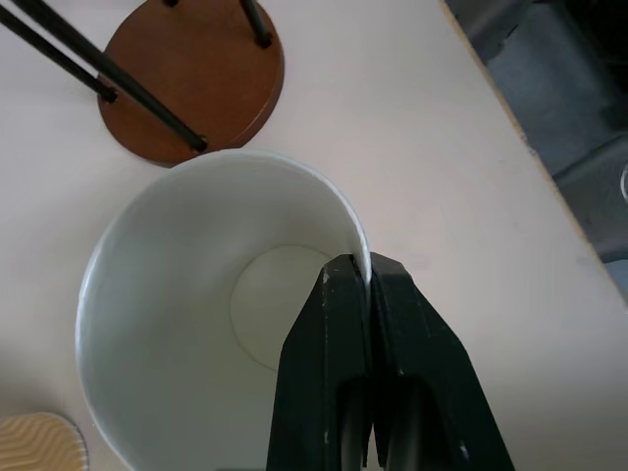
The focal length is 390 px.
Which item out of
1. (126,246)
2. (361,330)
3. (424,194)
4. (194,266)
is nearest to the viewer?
(361,330)

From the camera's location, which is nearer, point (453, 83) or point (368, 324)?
point (368, 324)

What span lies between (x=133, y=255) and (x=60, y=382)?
0.502ft

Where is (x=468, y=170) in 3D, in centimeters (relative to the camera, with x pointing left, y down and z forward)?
(-7.7, -3.4, 19.2)

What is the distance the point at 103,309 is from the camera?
0.092m

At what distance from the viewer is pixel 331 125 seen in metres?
0.206

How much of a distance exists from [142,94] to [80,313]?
104mm

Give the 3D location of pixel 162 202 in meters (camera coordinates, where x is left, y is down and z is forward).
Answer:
(0.038, -0.009, 0.096)

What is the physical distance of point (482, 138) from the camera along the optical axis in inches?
7.60

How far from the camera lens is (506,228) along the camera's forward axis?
0.185 meters

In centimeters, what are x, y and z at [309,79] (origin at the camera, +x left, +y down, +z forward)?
(0.3, -8.7, 21.1)

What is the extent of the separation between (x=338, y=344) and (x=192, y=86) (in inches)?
7.68

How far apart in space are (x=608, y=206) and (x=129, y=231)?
370 mm

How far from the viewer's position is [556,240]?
179 mm

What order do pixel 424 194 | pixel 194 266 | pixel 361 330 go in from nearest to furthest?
pixel 361 330 → pixel 194 266 → pixel 424 194

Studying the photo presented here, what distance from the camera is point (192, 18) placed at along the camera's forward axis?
22.0cm

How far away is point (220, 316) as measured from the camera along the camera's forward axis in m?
0.142

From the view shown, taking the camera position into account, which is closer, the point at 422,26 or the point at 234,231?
the point at 234,231

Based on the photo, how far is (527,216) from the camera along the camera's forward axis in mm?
184

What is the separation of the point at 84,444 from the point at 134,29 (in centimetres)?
22.9

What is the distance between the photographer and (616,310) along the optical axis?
16.9 centimetres

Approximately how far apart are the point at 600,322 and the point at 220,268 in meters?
0.167

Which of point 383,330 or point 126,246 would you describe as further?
point 126,246
